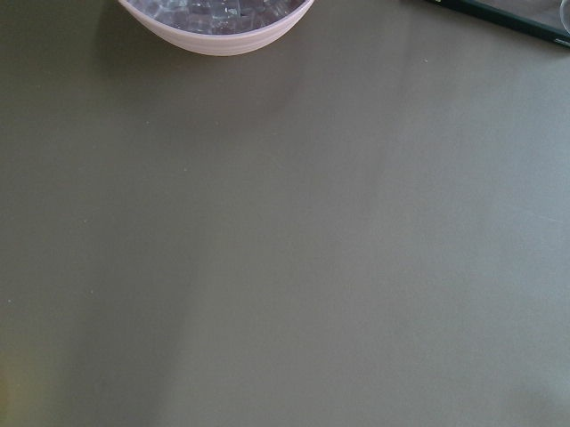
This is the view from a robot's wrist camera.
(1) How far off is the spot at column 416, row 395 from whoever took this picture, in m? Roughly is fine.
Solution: Roughly 0.39m.
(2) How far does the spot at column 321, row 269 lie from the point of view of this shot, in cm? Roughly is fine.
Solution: That's 39cm.
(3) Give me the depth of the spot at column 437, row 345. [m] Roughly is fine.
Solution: It's about 0.40m away.
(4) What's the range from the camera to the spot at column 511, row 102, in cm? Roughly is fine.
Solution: 43cm.
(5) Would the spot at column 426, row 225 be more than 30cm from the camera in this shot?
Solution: Yes
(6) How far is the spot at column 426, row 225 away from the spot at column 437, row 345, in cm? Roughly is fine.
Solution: It's about 12cm.
